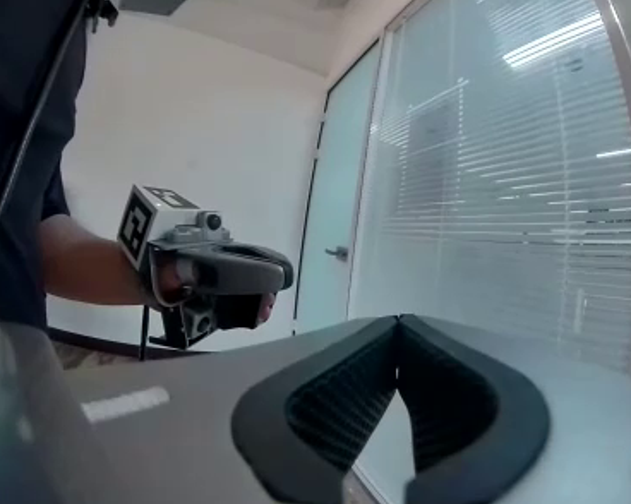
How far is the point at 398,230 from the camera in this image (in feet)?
2.827

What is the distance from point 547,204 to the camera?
37.7 cm

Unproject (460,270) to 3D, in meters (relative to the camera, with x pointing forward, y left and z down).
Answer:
(0.607, -0.365, 0.061)

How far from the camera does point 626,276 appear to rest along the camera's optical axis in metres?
0.234

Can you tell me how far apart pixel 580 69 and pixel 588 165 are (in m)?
0.222

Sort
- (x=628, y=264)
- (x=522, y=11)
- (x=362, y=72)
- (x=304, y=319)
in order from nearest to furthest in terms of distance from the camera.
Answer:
(x=628, y=264)
(x=522, y=11)
(x=362, y=72)
(x=304, y=319)

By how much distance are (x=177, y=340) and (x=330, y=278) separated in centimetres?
113.9

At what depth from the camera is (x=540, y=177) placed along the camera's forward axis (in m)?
0.386

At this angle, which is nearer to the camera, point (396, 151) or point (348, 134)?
point (396, 151)

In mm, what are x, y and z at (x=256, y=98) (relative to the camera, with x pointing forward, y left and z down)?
(1733, 488, -1073)

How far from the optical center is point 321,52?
178.3 centimetres

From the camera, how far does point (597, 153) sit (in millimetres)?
261

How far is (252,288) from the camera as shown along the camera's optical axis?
233mm

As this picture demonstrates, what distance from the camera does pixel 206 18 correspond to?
1.554 meters

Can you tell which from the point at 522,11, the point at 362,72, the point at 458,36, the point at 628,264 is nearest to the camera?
the point at 628,264

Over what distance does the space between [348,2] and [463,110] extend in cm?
216.9

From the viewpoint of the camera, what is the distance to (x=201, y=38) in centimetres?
157.5

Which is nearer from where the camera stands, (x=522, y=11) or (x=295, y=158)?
(x=522, y=11)

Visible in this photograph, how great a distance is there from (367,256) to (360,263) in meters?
0.054

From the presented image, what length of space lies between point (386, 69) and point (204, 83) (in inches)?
53.22

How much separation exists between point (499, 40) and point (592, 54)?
299mm

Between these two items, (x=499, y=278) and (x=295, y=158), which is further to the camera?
(x=295, y=158)

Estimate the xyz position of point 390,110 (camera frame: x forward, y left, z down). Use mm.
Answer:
(946, -288, -589)
